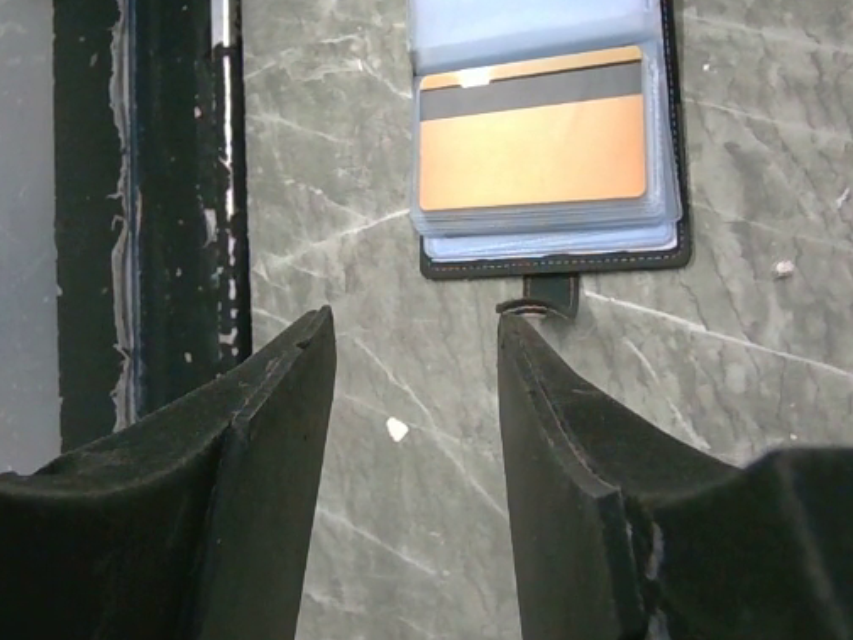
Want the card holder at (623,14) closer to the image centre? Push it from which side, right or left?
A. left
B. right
B
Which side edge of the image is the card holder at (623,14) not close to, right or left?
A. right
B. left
B
